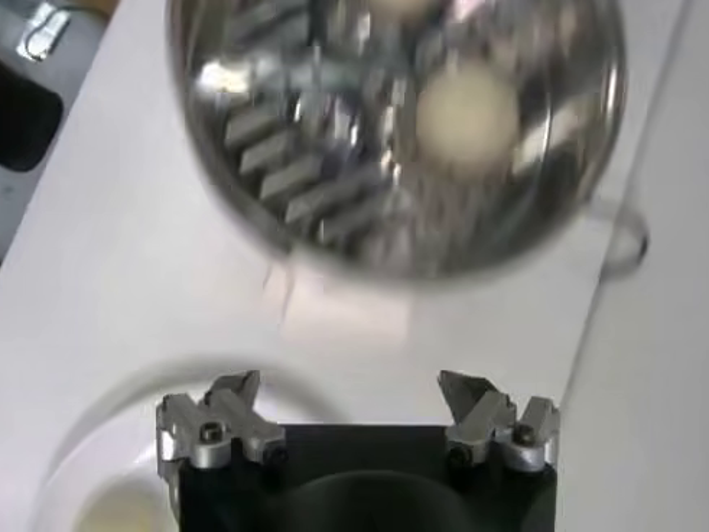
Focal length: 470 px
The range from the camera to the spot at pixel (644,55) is 594 mm.
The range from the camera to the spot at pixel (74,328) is 430 mm.
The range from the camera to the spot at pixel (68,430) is 424 mm.
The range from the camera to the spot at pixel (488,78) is 330 mm.
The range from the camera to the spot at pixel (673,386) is 574 mm.
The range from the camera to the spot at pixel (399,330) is 506 mm.
